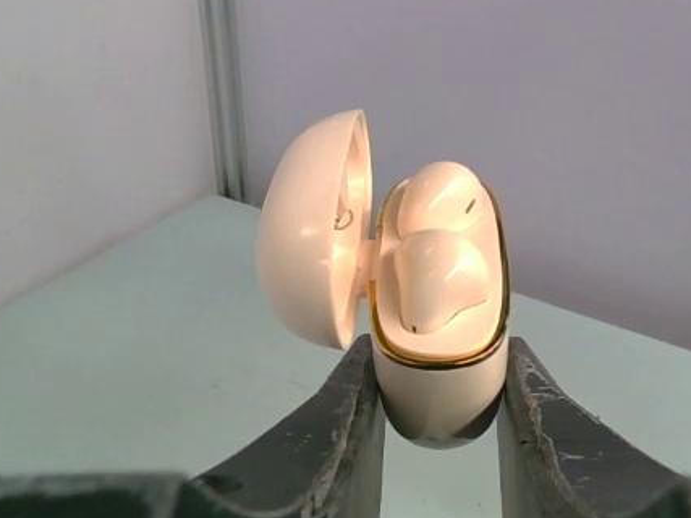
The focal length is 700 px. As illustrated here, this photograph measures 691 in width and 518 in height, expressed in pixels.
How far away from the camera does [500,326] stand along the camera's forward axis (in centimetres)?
10.9

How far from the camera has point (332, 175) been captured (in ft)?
0.37

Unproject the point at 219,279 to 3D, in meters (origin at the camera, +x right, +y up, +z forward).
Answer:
(-0.134, -0.022, 0.795)

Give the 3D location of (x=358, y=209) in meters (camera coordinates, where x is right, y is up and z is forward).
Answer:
(0.003, 0.008, 0.120)

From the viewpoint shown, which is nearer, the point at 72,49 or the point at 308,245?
the point at 308,245

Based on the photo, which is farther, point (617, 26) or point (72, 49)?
point (72, 49)

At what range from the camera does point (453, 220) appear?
12.1 cm

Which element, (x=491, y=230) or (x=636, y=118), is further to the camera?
(x=636, y=118)

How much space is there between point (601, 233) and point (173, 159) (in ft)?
1.72

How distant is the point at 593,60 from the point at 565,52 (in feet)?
0.10

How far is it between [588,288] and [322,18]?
434 millimetres

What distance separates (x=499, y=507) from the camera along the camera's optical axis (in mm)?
526

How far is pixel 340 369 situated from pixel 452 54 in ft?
2.20

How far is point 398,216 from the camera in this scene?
0.12 m

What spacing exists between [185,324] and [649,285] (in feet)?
1.62

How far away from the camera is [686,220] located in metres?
0.68

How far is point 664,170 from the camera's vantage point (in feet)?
2.19

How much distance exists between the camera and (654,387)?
634 mm

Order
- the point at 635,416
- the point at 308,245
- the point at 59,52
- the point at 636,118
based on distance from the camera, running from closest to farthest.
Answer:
the point at 308,245
the point at 635,416
the point at 636,118
the point at 59,52

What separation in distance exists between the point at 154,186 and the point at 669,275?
61.1 cm

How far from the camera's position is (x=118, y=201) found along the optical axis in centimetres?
84.8

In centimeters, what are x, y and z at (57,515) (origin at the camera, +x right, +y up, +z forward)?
(-1.4, -1.2, 3.6)

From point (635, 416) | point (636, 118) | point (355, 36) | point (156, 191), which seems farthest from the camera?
point (156, 191)
